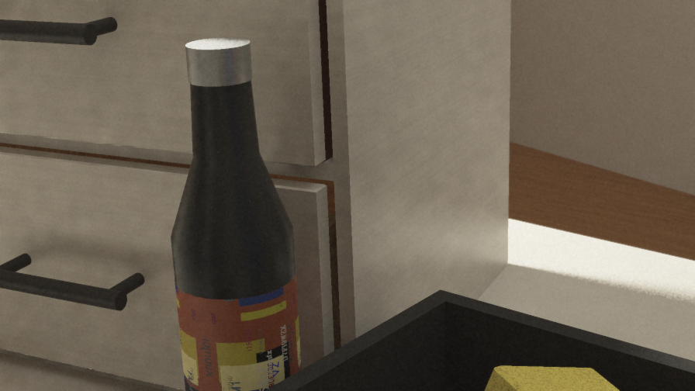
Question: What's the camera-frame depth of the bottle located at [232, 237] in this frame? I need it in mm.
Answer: approximately 490 millimetres

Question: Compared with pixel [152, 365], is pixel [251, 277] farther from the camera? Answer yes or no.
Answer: no

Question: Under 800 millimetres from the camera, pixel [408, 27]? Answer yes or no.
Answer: yes

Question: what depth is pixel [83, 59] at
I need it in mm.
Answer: approximately 586 millimetres

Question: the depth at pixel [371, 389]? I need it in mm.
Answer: approximately 542 millimetres

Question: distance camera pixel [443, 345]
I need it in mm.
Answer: approximately 589 millimetres

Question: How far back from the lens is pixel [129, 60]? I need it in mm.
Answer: approximately 573 millimetres

